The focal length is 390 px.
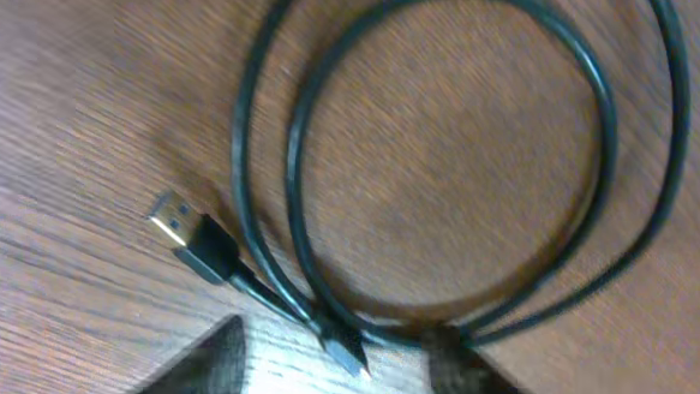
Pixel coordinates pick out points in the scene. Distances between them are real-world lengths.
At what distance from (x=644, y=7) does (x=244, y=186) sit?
0.568 feet

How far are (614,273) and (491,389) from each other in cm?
16.4

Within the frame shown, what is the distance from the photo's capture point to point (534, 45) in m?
0.150

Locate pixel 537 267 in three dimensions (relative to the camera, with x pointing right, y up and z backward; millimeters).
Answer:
(86, -32, -180)

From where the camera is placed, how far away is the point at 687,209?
0.644 ft

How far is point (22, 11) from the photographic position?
0.106 meters

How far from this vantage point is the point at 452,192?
157mm

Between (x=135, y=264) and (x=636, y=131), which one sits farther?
(x=636, y=131)

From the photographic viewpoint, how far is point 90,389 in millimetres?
139

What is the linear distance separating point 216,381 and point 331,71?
0.098m

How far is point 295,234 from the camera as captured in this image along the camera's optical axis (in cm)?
13.8

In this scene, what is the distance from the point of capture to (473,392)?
6.6cm

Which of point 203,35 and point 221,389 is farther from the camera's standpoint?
point 203,35

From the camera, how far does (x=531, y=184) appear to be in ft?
0.546

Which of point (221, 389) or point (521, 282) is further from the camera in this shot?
point (521, 282)

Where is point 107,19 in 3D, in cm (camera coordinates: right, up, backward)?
(-7.0, 5.1, -11.1)

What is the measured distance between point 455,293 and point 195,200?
115 millimetres
